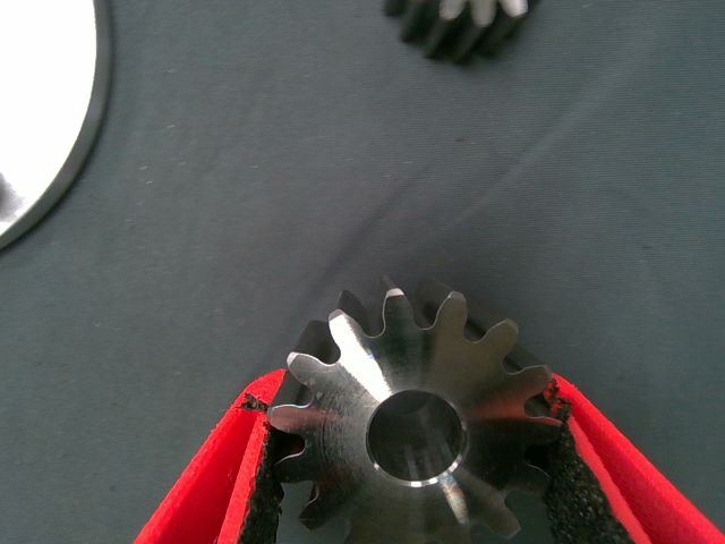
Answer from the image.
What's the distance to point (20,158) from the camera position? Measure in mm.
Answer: 113 millimetres
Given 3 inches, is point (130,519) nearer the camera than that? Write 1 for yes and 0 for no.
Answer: 0
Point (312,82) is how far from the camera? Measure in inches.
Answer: 4.9 inches
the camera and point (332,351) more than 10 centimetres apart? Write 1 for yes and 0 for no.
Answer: 0
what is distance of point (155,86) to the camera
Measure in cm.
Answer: 12.0 centimetres
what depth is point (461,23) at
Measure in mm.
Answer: 117 millimetres
